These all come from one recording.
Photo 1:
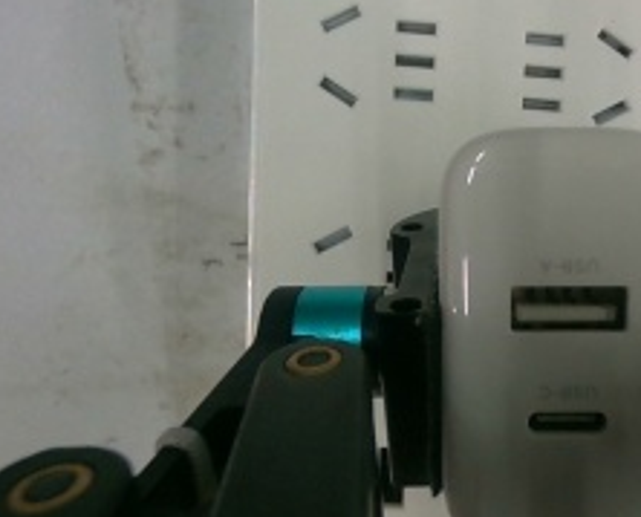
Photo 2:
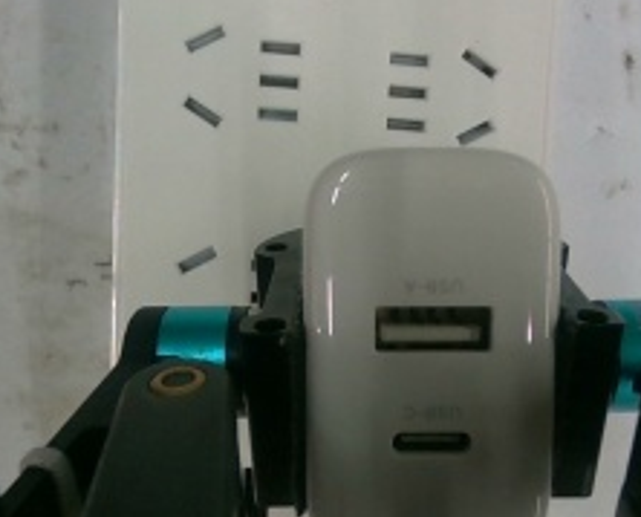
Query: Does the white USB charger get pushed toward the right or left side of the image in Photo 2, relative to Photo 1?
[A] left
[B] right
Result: [A]
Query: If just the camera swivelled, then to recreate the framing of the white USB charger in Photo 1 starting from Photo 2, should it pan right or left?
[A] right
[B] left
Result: [B]
